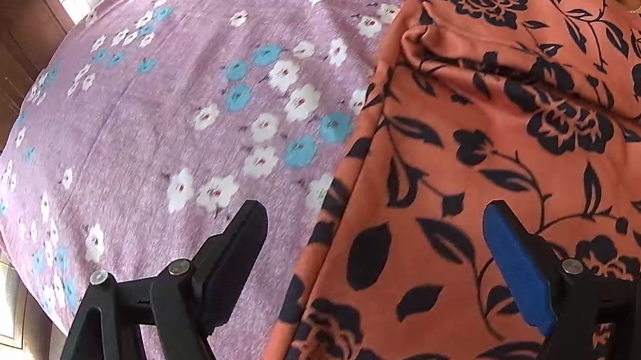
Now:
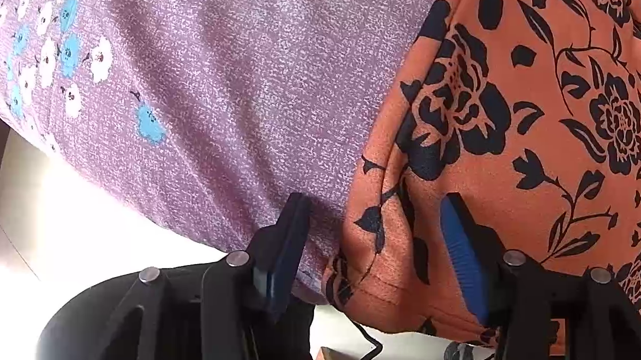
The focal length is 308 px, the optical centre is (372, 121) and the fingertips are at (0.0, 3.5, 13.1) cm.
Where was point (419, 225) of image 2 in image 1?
out of view
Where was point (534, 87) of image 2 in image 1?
[434, 333]
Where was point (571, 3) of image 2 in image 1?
[506, 179]
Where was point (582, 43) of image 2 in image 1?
[528, 228]
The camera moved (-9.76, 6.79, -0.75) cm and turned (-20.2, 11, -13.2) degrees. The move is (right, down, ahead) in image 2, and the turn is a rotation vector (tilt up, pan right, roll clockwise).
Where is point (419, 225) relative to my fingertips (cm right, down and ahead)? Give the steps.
Same point in image 1: out of view, so can't triangulate
Estimated depth ≈ 12.0 cm
Right of the camera ≈ 1.9 cm
Down from the camera ≈ 4.3 cm
From the fingertips = (right, down, depth) - fingertips = (1.9, 4.3, 12.0) - (0.0, 3.5, 13.1) = (1.9, 0.8, -1.1) cm
Between the fingers? yes
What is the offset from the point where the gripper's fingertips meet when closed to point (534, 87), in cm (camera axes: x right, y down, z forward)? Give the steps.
Same point in image 1: (434, 333)
Lens distortion: too large to triangulate
Estimated depth ≈ 14.3 cm
Right of the camera ≈ 8.4 cm
Down from the camera ≈ -1.8 cm
From the fingertips = (right, down, depth) - fingertips = (8.4, -1.8, 14.3) - (0.0, 3.5, 13.1) = (8.4, -5.3, 1.2) cm
Between the fingers? no
